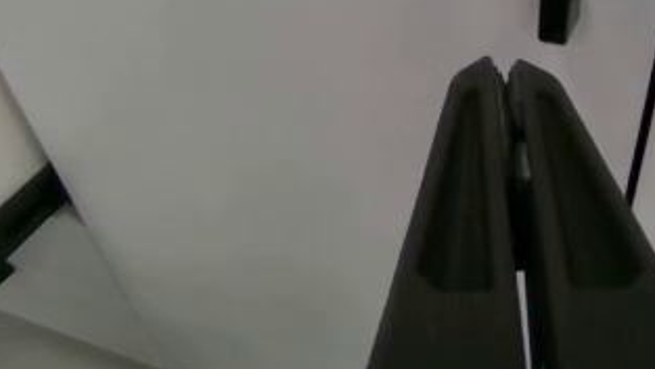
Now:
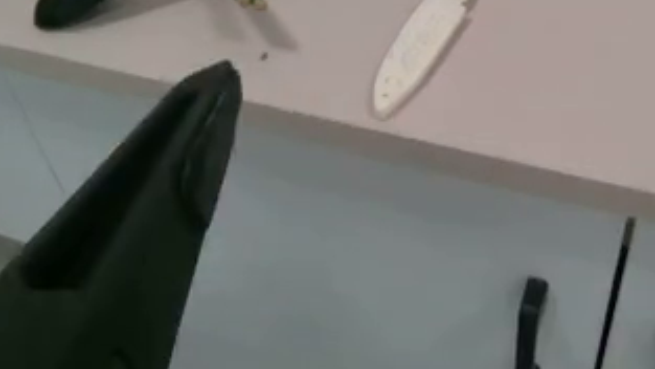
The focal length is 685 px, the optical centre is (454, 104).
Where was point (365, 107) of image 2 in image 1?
out of view
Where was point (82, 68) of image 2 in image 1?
out of view
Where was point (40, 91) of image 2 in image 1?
out of view
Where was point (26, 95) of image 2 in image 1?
out of view
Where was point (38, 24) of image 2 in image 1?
out of view
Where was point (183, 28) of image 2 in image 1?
out of view
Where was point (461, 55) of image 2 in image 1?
out of view
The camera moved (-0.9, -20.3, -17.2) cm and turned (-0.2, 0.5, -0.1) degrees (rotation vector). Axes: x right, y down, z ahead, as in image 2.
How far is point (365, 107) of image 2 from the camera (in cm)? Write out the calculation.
Match in image 1: out of view, so can't triangulate
Depth by eye: about 32.8 cm
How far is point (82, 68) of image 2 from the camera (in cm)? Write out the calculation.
Match in image 1: out of view, so can't triangulate
Depth by eye: about 36.2 cm
